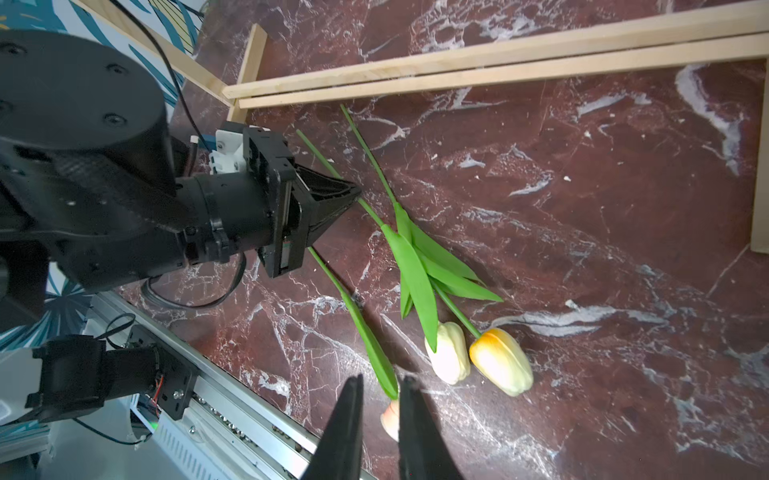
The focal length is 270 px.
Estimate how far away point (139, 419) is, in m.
0.438
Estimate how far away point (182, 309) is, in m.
0.447
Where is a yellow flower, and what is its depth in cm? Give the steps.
Position in the image: (498, 357)
Endpoints: (487, 377), (520, 348)
Span in the image = √((520 − 487)² + (377 − 348)²) = 44 px
Actual span ≈ 3.3 cm
Depth = focal length × actual span ÷ span in the image = 270 × 3.3 ÷ 44 = 20.2 cm
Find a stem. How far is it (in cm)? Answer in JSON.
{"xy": [345, 112], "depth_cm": 36.6}
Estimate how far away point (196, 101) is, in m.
0.560
